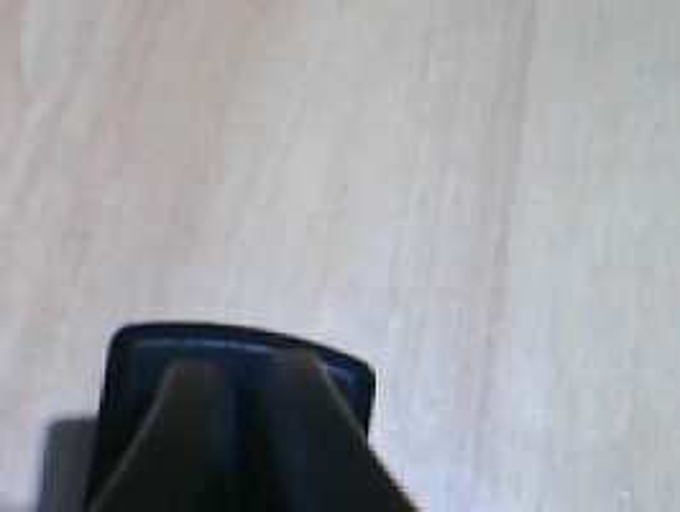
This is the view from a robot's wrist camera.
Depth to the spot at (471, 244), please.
It's about 25.3 cm away.
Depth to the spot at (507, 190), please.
It's about 25.6 cm away.
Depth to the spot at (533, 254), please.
It's about 25.3 cm away.
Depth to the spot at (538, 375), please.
It's about 24.7 cm away.
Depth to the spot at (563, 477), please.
It's about 24.3 cm away.
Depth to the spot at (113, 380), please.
It's about 15.3 cm away.
